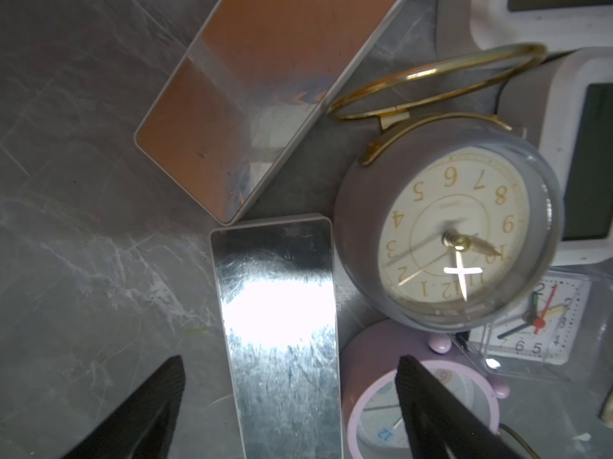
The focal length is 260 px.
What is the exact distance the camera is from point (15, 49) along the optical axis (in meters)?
0.115

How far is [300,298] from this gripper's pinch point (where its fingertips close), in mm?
42

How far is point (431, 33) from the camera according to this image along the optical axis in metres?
0.131

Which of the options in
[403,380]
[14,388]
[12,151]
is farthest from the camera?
[14,388]

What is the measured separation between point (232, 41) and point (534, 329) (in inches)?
8.08

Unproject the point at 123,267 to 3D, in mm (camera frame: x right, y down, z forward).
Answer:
(-108, 21, 145)

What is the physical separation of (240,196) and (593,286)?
7.42 inches

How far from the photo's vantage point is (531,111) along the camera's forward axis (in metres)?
0.121

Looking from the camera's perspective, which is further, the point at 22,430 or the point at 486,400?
the point at 22,430

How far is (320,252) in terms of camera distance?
13.1 cm

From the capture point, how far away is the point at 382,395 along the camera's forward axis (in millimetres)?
154

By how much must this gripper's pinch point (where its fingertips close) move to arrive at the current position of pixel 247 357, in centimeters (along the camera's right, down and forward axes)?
(-2.8, 1.7, 4.4)

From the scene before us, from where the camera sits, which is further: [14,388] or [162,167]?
[14,388]

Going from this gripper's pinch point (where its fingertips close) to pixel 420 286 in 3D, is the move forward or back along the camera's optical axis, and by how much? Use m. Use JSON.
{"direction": "forward", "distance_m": 0.021}

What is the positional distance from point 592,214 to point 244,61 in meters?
0.174

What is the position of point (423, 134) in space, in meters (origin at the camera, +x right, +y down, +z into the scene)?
(0.044, -0.034, 0.100)

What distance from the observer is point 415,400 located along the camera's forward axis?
0.293ft

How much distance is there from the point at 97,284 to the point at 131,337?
1.45 inches

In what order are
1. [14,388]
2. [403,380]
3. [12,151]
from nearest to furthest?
[403,380], [12,151], [14,388]

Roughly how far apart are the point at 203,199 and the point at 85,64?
8.7cm

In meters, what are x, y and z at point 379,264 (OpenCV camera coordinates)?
(0.028, 0.012, 0.101)

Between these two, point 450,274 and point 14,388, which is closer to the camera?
point 450,274

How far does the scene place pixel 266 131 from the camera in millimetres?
116

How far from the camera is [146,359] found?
161 millimetres

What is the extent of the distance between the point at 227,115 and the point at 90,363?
170 millimetres

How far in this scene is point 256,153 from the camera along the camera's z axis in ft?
0.386

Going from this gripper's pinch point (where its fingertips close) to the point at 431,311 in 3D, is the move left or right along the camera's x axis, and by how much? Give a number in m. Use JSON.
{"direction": "right", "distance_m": 0.059}
